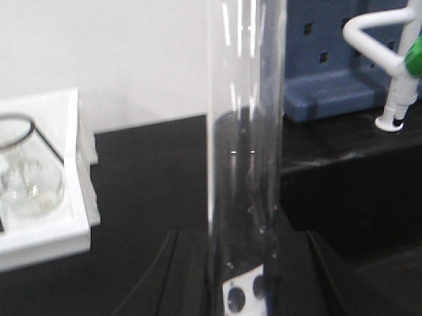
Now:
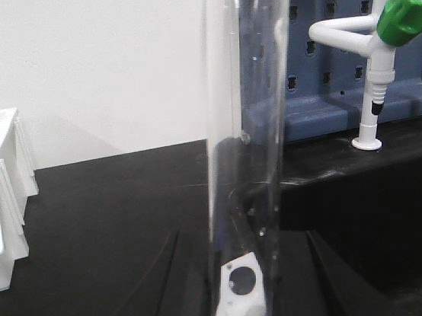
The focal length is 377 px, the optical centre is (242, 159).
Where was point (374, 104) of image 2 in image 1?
[395, 118]
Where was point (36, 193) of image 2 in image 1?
[96, 162]
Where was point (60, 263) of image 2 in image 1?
[127, 232]
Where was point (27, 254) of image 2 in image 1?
[100, 223]
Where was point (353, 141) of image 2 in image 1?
[377, 120]
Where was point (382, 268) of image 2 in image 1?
[388, 230]
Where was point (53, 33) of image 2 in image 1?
[104, 15]
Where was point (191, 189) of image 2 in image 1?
hidden
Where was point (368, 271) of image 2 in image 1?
[375, 232]
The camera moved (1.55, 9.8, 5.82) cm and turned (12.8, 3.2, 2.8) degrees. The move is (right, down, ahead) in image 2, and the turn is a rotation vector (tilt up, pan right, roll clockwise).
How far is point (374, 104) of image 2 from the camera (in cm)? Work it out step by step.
Match in image 1: (395, 118)
Lens distortion: small
With the camera's turn undone = (395, 118) rotated by (-12.8, -3.2, -2.8) degrees = (371, 196)
Shift in y = 196 - 104 = 92 px
Pixels from centre = 196 - 159 = 37 px
Depth = (focal length · move down - pixels from centre · move ahead) / shift = (377 · 9.8 - 37 · 5.82) / 92 = (3694.6 - 215.34) / 92 = 3479.26 / 92 = 37.8 cm
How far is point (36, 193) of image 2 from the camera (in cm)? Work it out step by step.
Match in image 1: (96, 162)
Lens distortion: small
With the camera's turn undone = (96, 162) rotated by (-12.8, -3.2, -2.8) degrees = (69, 257)
Shift in y = 257 - 193 = 64 px
Pixels from centre = 257 - 159 = 98 px
Depth = (focal length · move down - pixels from centre · move ahead) / shift = (377 · 9.8 - 98 · 5.82) / 64 = (3694.6 - 570.36) / 64 = 3124.24 / 64 = 48.8 cm
